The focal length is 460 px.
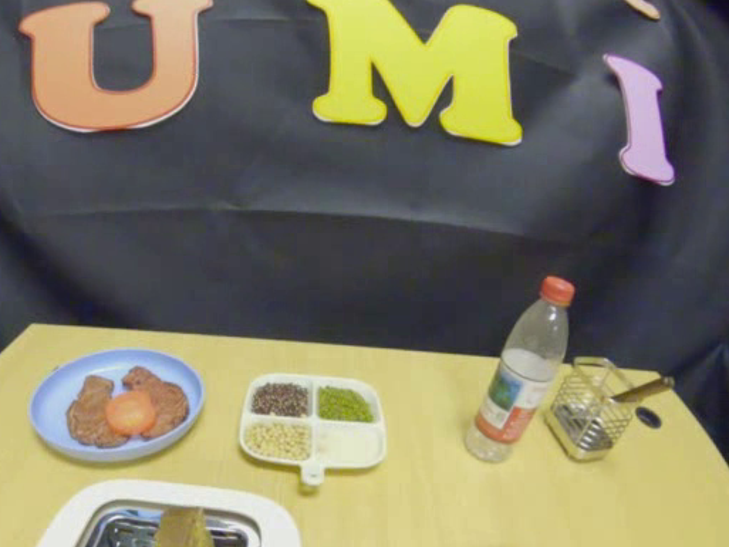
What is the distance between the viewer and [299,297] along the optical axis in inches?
30.50

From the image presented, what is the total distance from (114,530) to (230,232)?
0.606m

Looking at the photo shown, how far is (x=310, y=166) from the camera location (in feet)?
2.344

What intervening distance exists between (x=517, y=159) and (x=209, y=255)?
1.920ft

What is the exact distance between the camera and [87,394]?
41.5 cm

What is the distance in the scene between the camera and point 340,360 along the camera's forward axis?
2.147 ft

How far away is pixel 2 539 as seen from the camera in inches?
8.59

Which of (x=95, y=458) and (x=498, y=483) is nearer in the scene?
(x=95, y=458)

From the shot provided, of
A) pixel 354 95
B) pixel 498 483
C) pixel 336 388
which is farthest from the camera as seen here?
pixel 354 95

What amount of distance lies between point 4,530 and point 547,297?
55.2cm

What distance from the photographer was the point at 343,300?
2.604ft

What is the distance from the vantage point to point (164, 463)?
1.209ft

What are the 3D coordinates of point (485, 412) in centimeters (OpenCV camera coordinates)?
(14.3, 16.3, 47.8)

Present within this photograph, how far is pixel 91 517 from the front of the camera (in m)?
0.145

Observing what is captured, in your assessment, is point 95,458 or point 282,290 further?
point 282,290

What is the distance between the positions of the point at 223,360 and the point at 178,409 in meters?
0.169

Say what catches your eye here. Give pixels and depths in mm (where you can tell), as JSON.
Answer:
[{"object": "wire basket", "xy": [590, 408]}, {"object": "blue plate", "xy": [56, 408], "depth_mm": 390}, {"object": "white toaster", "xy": [269, 529], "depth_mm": 162}, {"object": "water bottle", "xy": [522, 375]}]

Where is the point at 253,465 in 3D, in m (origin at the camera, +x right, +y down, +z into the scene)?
(-0.100, 0.212, 0.398)
